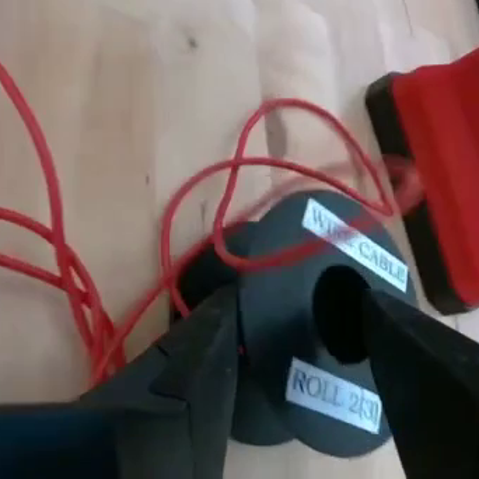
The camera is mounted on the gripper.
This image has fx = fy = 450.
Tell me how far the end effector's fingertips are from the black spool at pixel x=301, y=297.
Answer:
0.2cm
